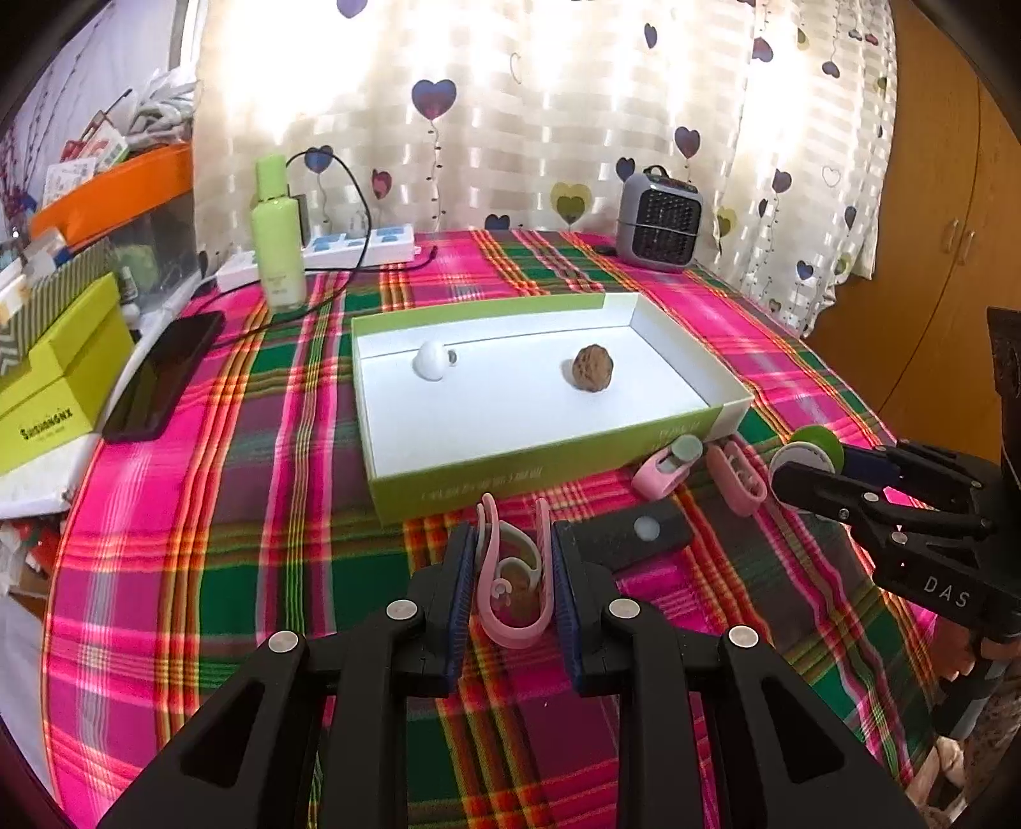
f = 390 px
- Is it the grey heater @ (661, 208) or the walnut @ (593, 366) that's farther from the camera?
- the grey heater
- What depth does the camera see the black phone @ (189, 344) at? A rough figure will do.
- about 26 cm
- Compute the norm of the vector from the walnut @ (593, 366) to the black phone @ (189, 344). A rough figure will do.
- about 34 cm
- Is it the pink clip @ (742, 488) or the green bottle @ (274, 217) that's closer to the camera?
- the pink clip
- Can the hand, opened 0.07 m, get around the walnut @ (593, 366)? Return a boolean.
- true
